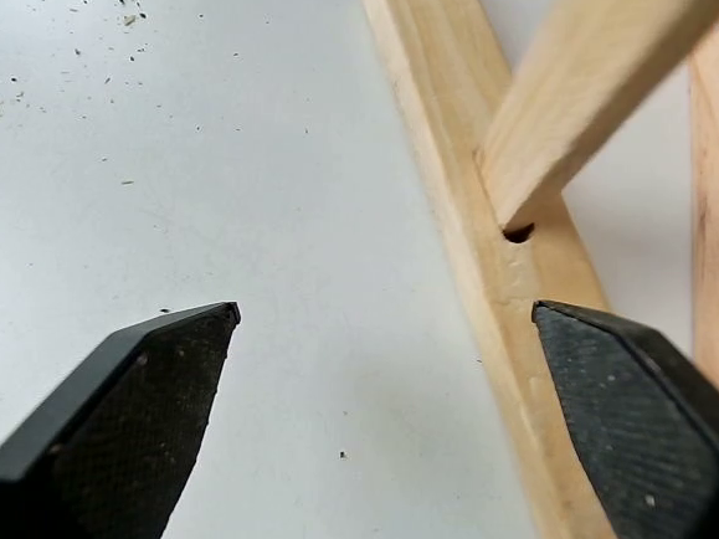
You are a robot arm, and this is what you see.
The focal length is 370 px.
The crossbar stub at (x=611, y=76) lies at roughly 2.8 inches from the camera.
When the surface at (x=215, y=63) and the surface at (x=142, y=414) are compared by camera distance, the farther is the surface at (x=215, y=63).
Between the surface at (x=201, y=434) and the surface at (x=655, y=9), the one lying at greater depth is the surface at (x=201, y=434).
